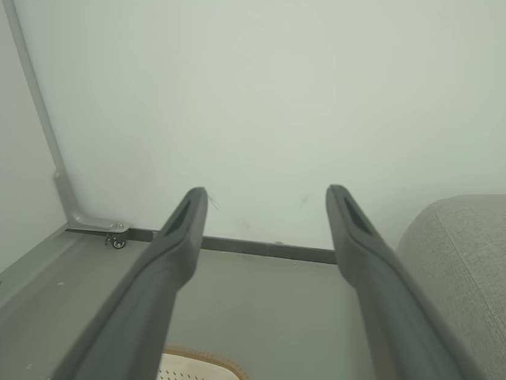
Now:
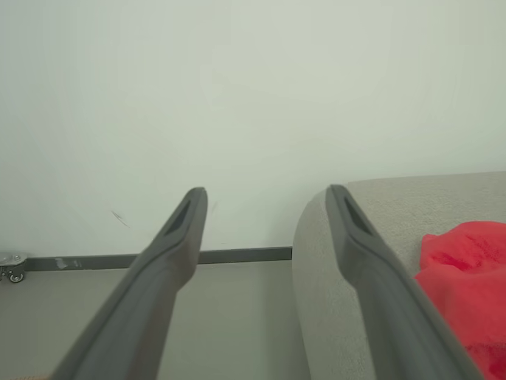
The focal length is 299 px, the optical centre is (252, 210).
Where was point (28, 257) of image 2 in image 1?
[130, 227]
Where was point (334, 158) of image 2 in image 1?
[452, 164]
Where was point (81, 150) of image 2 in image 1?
[187, 134]
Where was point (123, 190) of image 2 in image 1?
[220, 176]
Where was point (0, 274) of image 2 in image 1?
[106, 239]
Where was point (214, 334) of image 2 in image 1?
[294, 331]
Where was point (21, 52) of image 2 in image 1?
[147, 38]
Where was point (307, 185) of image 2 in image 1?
[414, 191]
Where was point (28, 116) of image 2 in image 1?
[145, 99]
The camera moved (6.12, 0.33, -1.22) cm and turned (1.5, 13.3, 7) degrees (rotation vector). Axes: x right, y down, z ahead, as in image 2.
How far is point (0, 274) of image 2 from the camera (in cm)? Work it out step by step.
Match in image 1: (106, 239)
Lens distortion: too large to triangulate
Depth ≈ 89.1 cm
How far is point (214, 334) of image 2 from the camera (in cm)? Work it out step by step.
Match in image 1: (294, 331)
Lens distortion: small
Without the rotation = (294, 331) rotated by (-1.5, -13.3, -7) degrees = (239, 337)
Parallax in x = 239 − 214 = 25 px
Pixels from centre = 239 − 252 = -13 px
Depth = (focal length × move right − pixels from centre × move ahead) ÷ parallax = (299 × 6.12 − (-13) × (-1.22)) ÷ 25 = (1829.88 − 15.86) ÷ 25 = 1814.02 ÷ 25 = 72.6 cm
